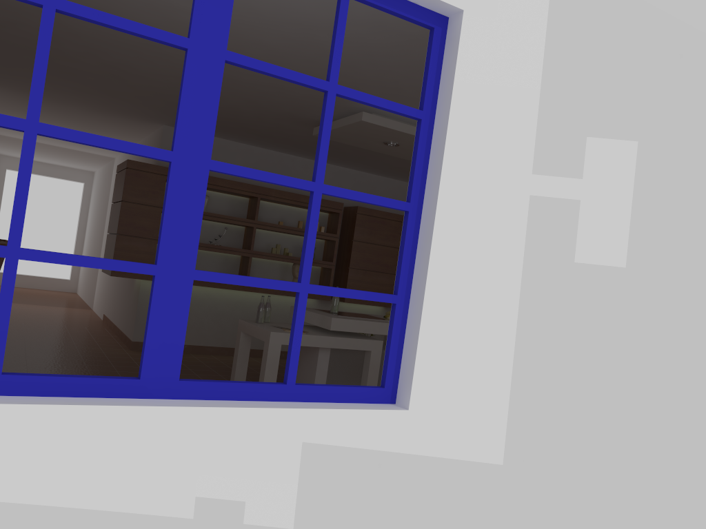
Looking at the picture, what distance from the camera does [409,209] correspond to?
2.20 m

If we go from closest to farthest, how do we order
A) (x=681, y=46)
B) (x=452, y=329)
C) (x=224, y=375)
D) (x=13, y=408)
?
(x=13, y=408), (x=452, y=329), (x=681, y=46), (x=224, y=375)

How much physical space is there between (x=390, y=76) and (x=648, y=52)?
178 cm

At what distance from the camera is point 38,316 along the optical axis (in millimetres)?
8297

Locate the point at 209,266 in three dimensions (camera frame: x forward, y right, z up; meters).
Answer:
(6.97, -1.64, -0.02)

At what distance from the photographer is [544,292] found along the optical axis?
8.00 ft

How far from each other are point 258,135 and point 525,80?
461 centimetres

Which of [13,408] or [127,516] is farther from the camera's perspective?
[127,516]

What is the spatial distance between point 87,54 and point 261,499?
152 inches

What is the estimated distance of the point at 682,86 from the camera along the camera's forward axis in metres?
2.79

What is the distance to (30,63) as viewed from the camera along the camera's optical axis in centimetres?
499

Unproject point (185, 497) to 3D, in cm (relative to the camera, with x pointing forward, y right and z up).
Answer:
(178, -49, -68)

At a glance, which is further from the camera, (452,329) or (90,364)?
(90,364)

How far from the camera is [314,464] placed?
6.49 ft

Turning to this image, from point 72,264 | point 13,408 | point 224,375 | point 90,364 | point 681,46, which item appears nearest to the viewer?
point 13,408

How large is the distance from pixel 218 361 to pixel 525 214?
500cm

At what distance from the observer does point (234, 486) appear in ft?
6.07

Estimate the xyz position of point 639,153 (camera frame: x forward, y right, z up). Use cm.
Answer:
(267, 125, 49)

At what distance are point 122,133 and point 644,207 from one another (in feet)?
21.5

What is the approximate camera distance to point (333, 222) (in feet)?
24.7

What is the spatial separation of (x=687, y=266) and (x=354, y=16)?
2071 millimetres

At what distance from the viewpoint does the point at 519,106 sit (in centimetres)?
232
